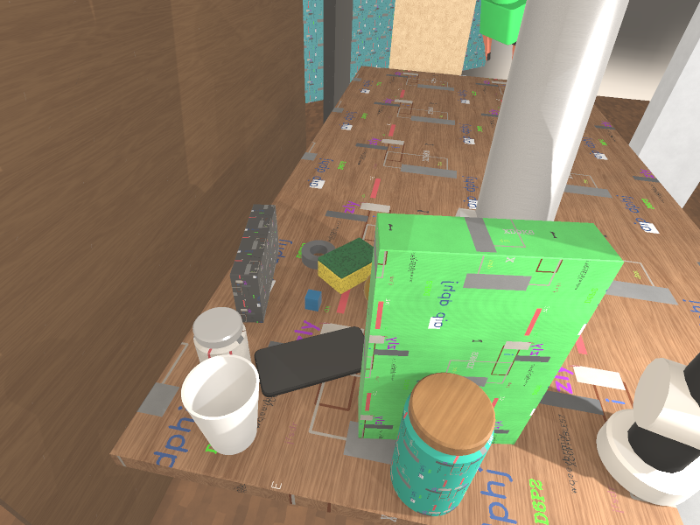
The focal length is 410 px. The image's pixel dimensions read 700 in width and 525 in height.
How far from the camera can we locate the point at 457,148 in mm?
1154

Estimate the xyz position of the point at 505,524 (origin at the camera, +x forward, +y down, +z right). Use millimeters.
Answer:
(423, 270, 160)

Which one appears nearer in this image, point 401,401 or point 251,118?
point 401,401

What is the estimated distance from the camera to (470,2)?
1929mm

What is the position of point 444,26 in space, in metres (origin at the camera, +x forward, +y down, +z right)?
(2.009, -1.153, 0.460)

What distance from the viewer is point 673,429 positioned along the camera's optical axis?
15.34 inches

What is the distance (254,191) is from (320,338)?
3.295 ft

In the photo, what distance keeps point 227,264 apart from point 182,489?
0.668 metres

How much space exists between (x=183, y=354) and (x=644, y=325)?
0.704 m

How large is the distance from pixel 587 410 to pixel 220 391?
46.1cm

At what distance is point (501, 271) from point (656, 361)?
25.1cm

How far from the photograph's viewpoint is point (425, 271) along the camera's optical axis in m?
0.321

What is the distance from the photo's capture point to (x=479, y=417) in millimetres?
359

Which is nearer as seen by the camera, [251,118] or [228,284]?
[228,284]

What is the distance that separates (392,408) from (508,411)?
0.126 metres

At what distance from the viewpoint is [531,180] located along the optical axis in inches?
15.77

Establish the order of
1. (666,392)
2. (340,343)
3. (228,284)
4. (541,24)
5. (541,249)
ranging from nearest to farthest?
1. (541,249)
2. (541,24)
3. (666,392)
4. (340,343)
5. (228,284)

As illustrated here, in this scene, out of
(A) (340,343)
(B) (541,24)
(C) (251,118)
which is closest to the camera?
(B) (541,24)

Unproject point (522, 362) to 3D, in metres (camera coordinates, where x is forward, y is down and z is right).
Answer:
(0.391, 0.095, 0.164)

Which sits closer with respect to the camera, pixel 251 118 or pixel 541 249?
pixel 541 249

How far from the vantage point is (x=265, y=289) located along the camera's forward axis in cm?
62.8

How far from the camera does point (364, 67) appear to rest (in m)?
1.769

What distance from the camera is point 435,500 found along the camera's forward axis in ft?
1.301
